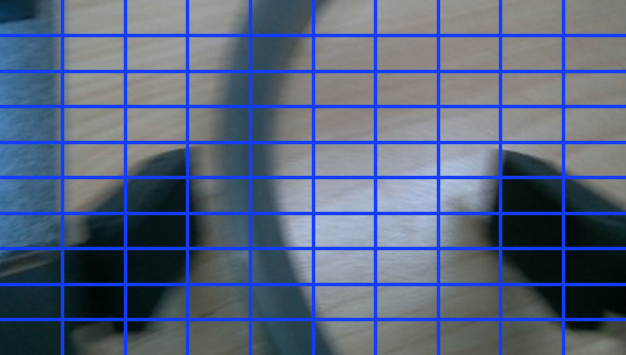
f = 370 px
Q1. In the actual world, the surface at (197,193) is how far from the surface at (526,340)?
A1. Approximately 3.6 inches.

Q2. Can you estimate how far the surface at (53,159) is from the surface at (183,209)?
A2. Approximately 35.6 inches.

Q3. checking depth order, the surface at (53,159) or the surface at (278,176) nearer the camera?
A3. The surface at (278,176).

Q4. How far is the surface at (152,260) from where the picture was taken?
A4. Approximately 2.8 inches.

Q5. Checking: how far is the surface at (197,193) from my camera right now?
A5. Approximately 3.6 inches.

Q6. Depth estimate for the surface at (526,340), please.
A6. Approximately 3.6 inches.

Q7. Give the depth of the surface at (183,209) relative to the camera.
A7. Approximately 3.3 inches.

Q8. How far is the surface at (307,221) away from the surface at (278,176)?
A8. Approximately 0.6 inches.

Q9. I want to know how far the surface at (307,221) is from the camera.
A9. Approximately 4.1 inches.

